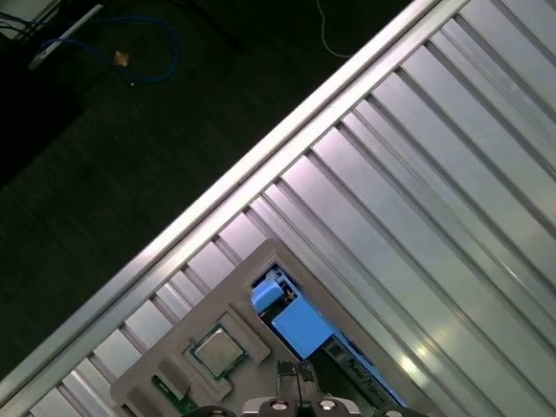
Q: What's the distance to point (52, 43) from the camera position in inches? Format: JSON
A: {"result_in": 37.5}
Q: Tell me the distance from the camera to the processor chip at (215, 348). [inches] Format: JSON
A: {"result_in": 12.7}
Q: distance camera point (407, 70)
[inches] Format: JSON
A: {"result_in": 14.5}
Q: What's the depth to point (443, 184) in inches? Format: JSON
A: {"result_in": 14.2}
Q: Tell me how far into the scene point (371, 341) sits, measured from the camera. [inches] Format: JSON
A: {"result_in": 13.5}
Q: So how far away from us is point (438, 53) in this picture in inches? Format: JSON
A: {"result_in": 14.6}
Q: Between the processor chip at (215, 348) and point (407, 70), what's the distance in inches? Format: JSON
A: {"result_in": 12.4}
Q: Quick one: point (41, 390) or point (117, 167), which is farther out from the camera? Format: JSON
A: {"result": "point (117, 167)"}
